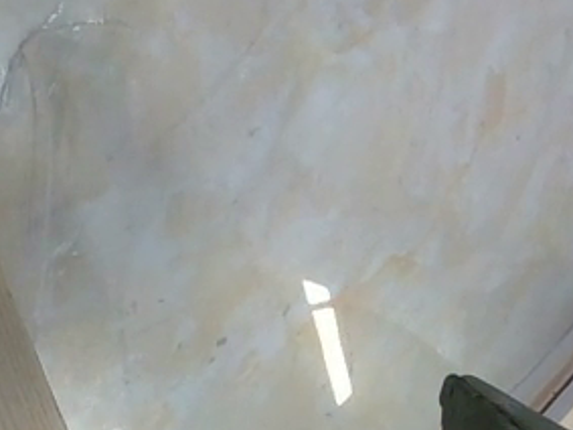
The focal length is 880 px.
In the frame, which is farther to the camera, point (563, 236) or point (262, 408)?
point (563, 236)

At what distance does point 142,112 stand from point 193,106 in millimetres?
13

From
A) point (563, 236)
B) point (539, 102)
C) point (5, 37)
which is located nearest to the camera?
point (5, 37)

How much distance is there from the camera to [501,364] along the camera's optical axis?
12.96 inches

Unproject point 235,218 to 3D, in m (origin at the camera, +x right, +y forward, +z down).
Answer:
(-0.012, 0.193, 0.001)

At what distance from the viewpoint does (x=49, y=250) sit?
157 mm

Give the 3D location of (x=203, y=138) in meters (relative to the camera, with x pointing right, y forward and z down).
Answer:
(-0.017, 0.178, -0.015)

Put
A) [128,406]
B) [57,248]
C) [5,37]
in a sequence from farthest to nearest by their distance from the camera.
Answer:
[128,406]
[57,248]
[5,37]

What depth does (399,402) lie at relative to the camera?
0.917ft

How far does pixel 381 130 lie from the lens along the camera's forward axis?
0.735 feet

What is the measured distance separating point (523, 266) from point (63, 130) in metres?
0.205

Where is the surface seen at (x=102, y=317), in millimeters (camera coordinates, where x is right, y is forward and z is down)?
(-37, 171, 20)

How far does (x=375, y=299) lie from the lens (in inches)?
9.77

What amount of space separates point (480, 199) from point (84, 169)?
152 mm

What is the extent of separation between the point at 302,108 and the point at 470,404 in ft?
0.282

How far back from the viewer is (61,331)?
0.540 feet

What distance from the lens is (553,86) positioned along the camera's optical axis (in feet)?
0.941

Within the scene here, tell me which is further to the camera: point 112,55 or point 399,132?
point 399,132

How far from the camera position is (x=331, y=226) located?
22.1 centimetres

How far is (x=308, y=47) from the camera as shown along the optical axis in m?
0.194

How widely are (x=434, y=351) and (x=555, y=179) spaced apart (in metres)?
0.076

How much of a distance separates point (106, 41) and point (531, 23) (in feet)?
0.496

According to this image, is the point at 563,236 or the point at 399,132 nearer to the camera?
the point at 399,132
